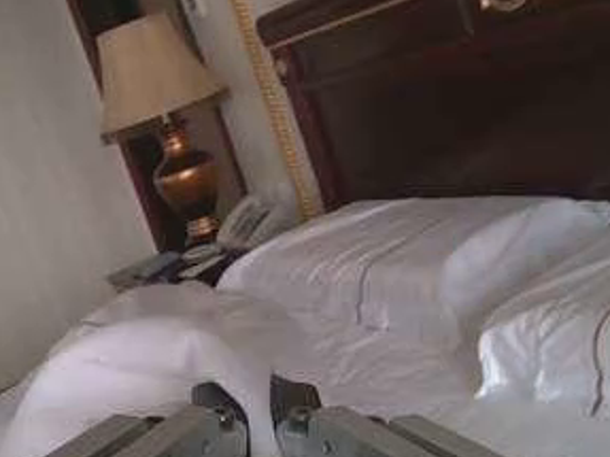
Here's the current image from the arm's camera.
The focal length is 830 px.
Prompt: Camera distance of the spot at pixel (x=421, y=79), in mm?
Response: about 1813mm

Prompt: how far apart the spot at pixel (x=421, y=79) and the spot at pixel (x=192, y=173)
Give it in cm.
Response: about 97cm

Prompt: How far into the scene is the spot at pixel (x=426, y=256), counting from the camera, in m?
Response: about 1.48m

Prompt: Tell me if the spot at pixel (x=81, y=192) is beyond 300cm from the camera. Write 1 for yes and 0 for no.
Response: 1

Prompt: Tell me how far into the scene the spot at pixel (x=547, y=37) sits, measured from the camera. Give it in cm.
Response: about 149cm

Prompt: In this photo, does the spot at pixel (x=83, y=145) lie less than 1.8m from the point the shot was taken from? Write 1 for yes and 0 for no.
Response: 0

